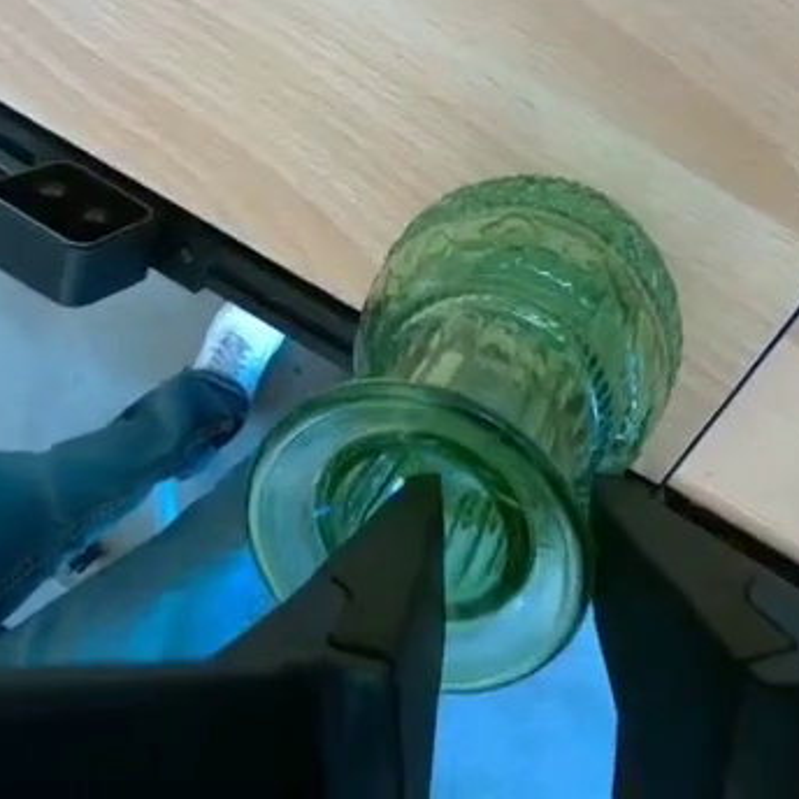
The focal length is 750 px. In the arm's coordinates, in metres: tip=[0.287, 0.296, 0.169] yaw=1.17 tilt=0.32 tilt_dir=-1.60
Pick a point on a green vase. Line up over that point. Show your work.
Green vase: at (519, 337)
Where the gripper would land: (530, 503)
Offset right in the picture ≈ -0.009 m
Offset up in the picture ≈ 0.011 m
Picture right, in the arm's axes = (cos(yaw), sin(yaw)) = (cos(1.17), sin(1.17)) = (0.390, 0.921)
Picture up, in the arm's axes = (-sin(yaw), cos(yaw)) = (-0.921, 0.390)
Move = offset right * picture right + offset up * picture up = -0.009 * (0.390, 0.921) + 0.011 * (-0.921, 0.390) = (-0.014, -0.004) m
Goal = tip + move = (0.287, 0.296) + (-0.014, -0.004) = (0.273, 0.292) m
Distance to move = sqrt((-0.014)^2 + (-0.004)^2) = 0.015 m
Lined up to begin with (within 0.02 m)? 0.015 < 0.02, so yes
